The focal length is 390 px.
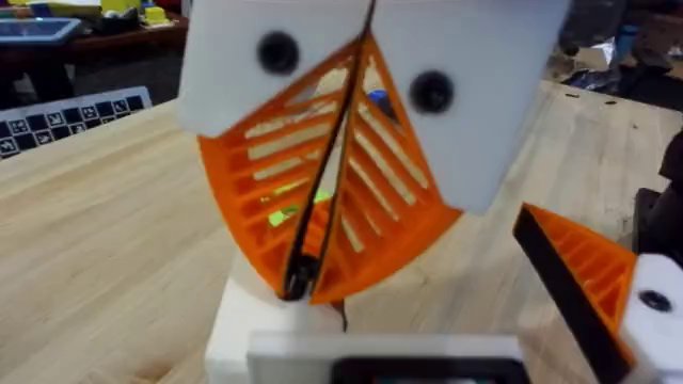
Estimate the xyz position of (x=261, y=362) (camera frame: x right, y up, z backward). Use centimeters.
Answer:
(-1.9, -4.0, -9.4)

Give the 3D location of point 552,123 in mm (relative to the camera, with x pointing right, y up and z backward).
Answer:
(380, 130, -691)

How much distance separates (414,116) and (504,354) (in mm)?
67

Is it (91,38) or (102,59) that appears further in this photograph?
(102,59)

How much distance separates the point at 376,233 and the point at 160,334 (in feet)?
0.848

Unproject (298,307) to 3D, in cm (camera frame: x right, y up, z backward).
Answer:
(-1.6, -4.4, -15.4)

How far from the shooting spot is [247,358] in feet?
0.307

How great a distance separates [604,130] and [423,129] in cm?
72.0

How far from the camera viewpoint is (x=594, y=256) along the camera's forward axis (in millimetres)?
153

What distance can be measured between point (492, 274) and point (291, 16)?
13.91 inches

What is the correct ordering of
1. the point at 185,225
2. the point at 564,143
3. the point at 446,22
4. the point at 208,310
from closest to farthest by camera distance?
the point at 446,22 < the point at 208,310 < the point at 185,225 < the point at 564,143

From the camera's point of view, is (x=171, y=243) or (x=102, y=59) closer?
(x=171, y=243)

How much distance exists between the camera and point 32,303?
332 millimetres

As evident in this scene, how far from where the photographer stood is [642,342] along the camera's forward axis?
12.5 centimetres

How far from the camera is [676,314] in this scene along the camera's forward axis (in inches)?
5.27

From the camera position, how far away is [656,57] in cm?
140.4

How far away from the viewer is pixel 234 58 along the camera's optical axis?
4.37 inches

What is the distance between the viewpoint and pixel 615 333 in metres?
0.145

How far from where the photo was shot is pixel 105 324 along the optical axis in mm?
320

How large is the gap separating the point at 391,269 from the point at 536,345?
0.261 m

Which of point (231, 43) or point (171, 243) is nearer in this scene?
point (231, 43)

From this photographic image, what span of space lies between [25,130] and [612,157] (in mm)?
1605

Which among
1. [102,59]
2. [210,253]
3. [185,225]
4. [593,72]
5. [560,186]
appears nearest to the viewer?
[210,253]
